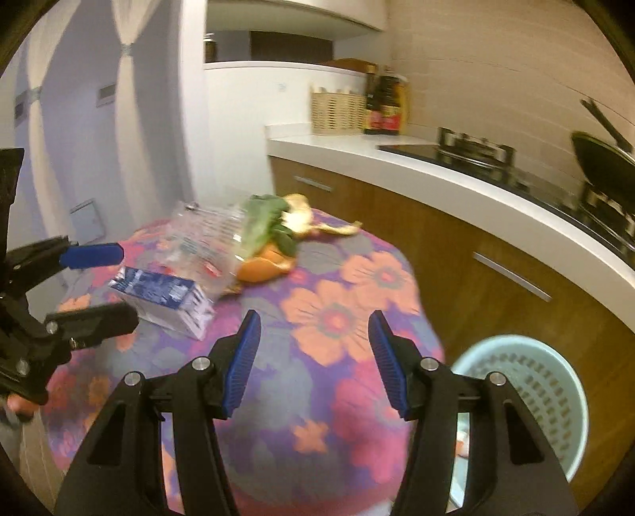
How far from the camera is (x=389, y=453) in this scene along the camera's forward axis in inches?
5.39

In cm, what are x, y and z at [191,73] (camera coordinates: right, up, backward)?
(-31.6, 46.7, -42.5)

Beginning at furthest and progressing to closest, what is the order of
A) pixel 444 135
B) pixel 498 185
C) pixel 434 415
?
pixel 444 135 → pixel 498 185 → pixel 434 415

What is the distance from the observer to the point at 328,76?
0.67 metres

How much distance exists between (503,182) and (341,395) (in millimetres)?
402

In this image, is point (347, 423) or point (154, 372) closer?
point (347, 423)

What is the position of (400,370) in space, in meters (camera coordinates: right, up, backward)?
(0.030, -0.040, -0.076)

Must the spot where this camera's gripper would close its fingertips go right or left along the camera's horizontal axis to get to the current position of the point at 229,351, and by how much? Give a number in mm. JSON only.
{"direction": "left", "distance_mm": 35}

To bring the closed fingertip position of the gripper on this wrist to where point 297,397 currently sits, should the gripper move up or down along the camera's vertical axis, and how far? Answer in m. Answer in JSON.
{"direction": "down", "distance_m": 0.079}

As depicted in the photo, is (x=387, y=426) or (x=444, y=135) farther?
(x=444, y=135)

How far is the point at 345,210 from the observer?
21.11 inches

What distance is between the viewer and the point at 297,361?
20.8 cm

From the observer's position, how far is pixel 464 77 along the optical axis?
0.57 meters

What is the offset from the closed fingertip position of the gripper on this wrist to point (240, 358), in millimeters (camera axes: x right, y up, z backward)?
(-30, -2, 44)

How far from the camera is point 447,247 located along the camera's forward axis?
1.189ft

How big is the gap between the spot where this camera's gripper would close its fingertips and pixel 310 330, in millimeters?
114

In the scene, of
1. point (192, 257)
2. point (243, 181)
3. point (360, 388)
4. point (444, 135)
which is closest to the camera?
point (360, 388)

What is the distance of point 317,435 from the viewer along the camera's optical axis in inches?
5.93

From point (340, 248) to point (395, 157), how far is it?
21.9 cm

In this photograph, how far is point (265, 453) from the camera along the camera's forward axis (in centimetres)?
13.7

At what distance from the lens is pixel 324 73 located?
0.65 meters

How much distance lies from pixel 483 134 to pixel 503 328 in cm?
69.8

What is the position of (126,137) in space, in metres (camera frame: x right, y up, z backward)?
(-0.694, 0.442, -0.611)

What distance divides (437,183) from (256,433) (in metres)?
0.38

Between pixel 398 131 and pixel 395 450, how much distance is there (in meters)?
0.97

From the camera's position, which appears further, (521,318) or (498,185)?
(498,185)

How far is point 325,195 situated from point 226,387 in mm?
541
